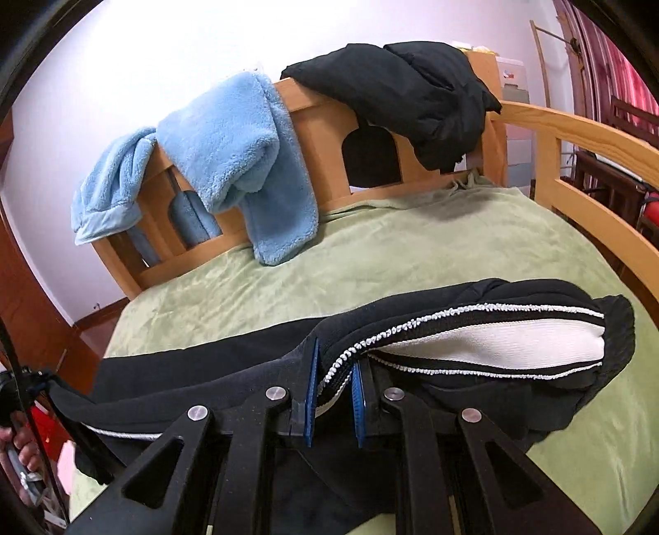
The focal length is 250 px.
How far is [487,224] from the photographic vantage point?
1.498 ft

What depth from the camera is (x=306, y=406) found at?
0.071 meters

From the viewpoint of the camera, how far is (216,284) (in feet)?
1.912

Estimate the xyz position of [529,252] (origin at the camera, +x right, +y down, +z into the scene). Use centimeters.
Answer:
(35.0, -4.8, 35.9)

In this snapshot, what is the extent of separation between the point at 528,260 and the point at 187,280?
813 mm

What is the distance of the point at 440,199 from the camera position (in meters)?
0.590

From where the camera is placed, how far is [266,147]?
1.363 ft

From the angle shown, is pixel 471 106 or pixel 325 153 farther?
pixel 325 153

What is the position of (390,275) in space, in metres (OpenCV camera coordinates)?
(0.099, -0.007, 0.445)

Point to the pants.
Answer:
(198, 371)

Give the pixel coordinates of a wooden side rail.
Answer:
(577,136)

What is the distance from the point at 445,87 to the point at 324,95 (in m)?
0.274

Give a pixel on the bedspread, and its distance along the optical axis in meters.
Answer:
(412, 251), 0.479 meters

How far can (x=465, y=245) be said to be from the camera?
1.453 feet

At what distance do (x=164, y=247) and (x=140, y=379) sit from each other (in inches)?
16.80

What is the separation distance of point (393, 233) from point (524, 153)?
1.090 meters

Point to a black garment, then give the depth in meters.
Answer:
(412, 95), 0.325 meters

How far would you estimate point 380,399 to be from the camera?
7.4cm

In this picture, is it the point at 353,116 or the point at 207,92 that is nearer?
the point at 207,92

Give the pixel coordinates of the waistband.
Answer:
[494, 346]

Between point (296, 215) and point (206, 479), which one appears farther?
point (296, 215)

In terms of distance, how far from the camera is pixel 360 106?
39.2 cm
